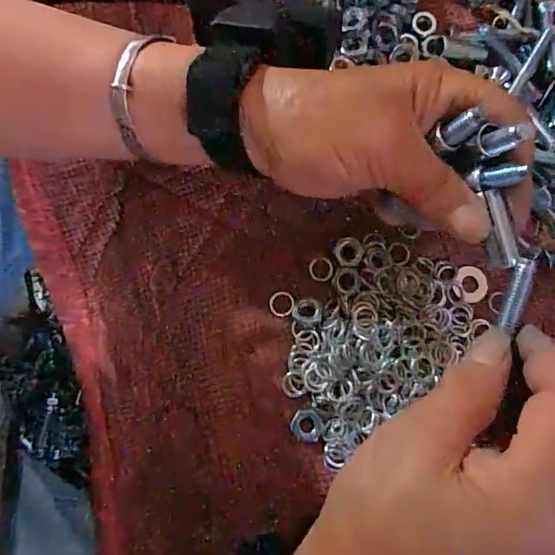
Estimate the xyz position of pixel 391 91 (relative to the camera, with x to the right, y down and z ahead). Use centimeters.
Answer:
(4.5, -7.3, 17.0)

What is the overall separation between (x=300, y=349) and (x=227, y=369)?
0.044 m

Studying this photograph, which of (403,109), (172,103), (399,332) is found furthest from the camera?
(399,332)

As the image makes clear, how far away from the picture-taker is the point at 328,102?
0.173 meters

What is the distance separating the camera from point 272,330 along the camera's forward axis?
0.255 m

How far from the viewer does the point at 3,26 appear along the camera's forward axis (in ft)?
0.712

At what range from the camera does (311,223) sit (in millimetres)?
259

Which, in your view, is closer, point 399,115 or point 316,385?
point 399,115

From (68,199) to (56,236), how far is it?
0.093 feet

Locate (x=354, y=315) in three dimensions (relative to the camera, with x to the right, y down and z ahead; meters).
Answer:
(0.043, 0.021, 0.242)

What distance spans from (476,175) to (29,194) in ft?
0.925

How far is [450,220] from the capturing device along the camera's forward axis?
0.579ft

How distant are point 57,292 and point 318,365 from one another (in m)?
0.201

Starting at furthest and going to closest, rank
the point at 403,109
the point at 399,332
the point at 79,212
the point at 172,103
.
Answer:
the point at 79,212
the point at 399,332
the point at 172,103
the point at 403,109

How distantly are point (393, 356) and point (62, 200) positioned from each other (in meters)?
0.239

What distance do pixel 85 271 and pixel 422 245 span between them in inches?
9.07

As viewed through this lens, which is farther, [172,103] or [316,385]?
[316,385]

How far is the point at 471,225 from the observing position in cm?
17.4

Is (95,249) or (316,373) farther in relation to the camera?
(95,249)

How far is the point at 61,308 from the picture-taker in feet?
1.102

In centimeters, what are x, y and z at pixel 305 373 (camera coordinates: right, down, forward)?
(1.7, 5.3, 24.7)

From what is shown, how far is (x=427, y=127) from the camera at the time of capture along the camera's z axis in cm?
17.5

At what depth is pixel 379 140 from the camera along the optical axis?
0.172m
